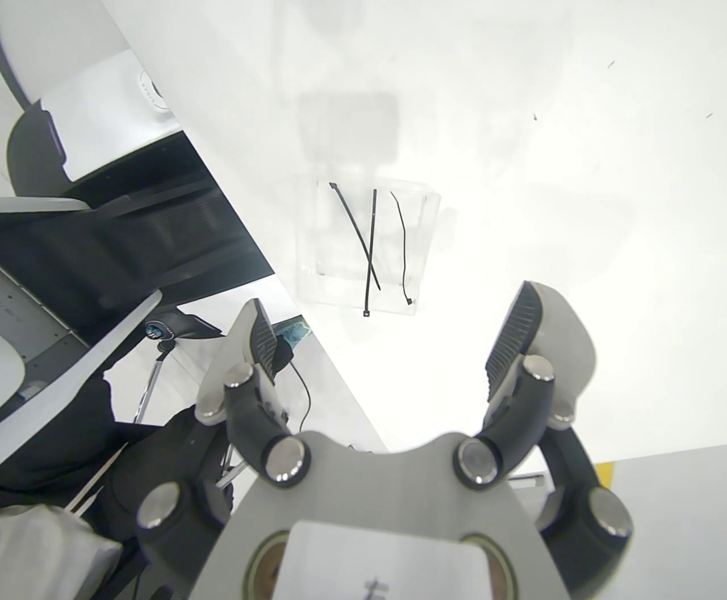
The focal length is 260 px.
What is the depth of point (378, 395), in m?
0.300
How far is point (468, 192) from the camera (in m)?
0.193
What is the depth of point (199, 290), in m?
0.610
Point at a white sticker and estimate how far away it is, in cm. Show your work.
Location: (326, 561)
Endpoints: (283, 560), (487, 560)
Apparent span = 487 − 283 = 204 px
Actual span ≈ 3.6 cm
Depth = focal length × actual span / apparent span = 260 × 3.6 / 204 = 4.6 cm
